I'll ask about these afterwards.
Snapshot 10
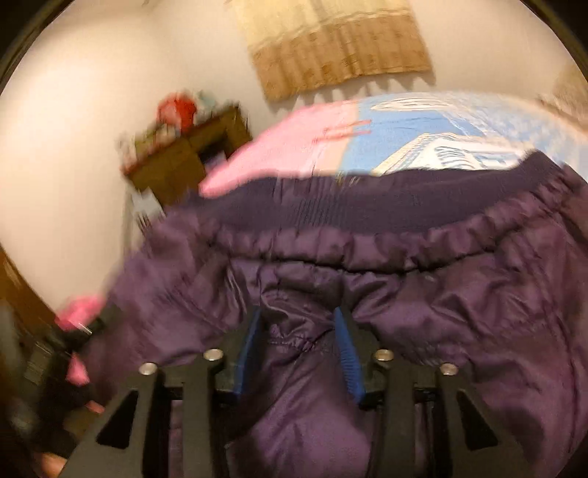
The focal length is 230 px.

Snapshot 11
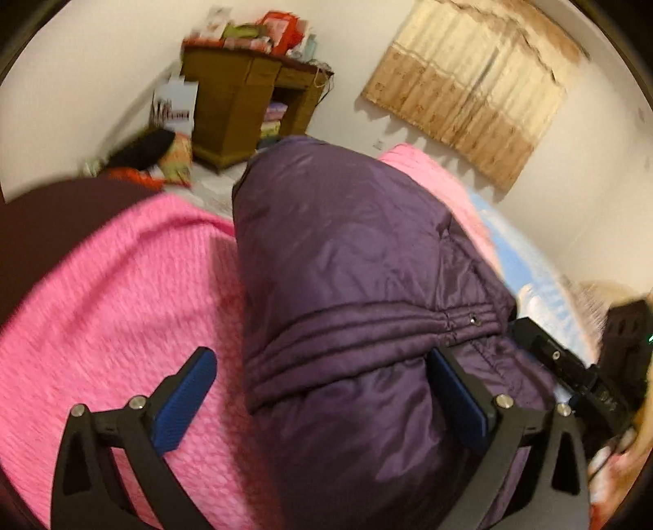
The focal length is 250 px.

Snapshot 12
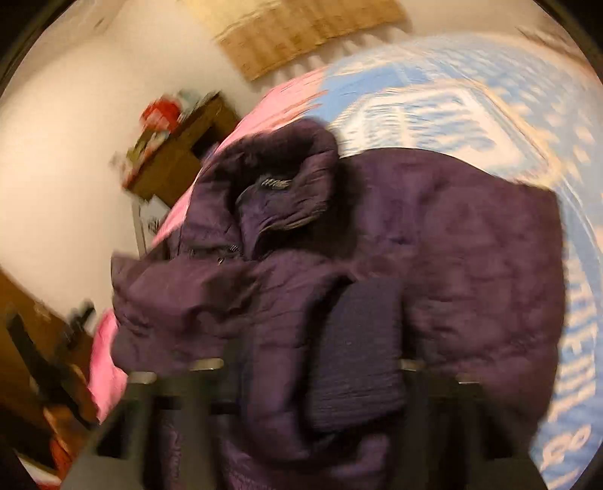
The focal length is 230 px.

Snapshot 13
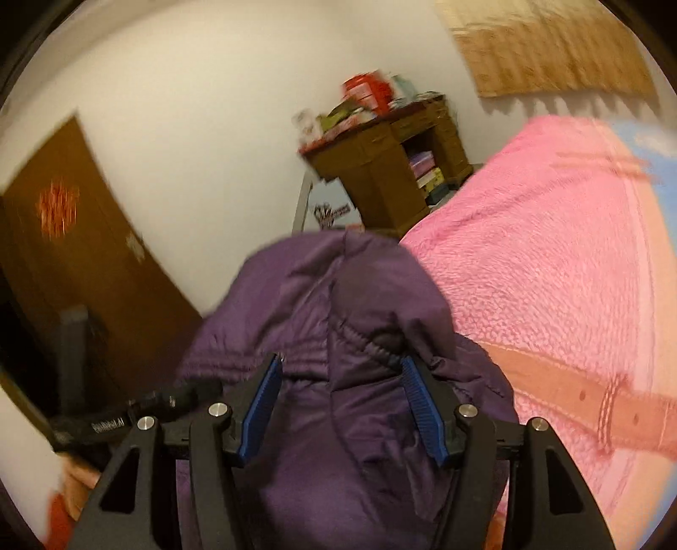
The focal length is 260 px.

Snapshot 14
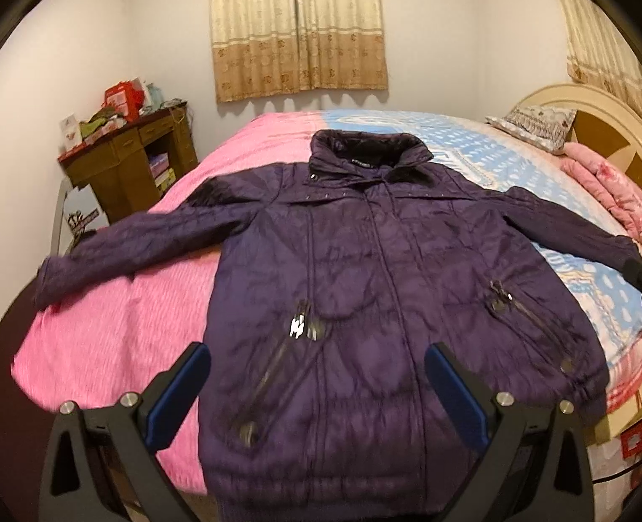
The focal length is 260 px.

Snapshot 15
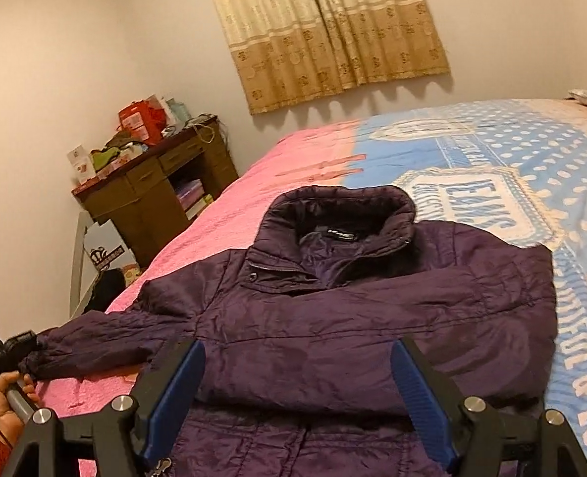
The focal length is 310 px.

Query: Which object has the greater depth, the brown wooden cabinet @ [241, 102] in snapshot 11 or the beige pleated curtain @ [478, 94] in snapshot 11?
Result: beige pleated curtain
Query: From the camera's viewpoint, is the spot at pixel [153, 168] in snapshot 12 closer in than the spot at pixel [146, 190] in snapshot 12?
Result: yep
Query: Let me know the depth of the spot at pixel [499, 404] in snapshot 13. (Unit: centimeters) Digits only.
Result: 10.6
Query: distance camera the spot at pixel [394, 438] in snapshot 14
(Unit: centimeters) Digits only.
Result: 15.3
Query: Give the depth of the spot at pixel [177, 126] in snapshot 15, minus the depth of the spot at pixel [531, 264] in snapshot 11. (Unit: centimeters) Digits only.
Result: 131.4
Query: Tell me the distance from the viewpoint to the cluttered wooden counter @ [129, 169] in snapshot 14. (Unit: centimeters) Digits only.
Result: 122.4
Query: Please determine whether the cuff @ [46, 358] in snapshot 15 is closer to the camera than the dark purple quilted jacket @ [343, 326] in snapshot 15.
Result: nope
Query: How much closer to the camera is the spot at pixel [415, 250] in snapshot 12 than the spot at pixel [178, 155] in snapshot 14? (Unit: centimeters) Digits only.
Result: 165.4
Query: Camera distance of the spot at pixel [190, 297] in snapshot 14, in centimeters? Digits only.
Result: 26.3
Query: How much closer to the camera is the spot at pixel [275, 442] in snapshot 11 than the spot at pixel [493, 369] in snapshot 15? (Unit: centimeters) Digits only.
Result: 8.9
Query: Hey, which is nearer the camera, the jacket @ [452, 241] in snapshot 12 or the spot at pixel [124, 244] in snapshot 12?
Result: jacket @ [452, 241] in snapshot 12
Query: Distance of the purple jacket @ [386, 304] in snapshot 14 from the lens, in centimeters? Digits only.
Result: 23.0
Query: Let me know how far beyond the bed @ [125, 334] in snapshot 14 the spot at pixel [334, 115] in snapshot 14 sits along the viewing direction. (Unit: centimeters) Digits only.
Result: 89.2
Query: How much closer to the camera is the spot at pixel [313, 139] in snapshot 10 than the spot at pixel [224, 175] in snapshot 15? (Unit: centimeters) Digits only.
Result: 181.3
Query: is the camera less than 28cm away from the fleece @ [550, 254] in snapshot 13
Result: yep
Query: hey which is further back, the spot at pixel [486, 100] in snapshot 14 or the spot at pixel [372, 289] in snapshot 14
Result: spot at pixel [486, 100] in snapshot 14
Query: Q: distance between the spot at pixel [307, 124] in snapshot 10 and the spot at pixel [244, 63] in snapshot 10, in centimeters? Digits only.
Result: 161.1
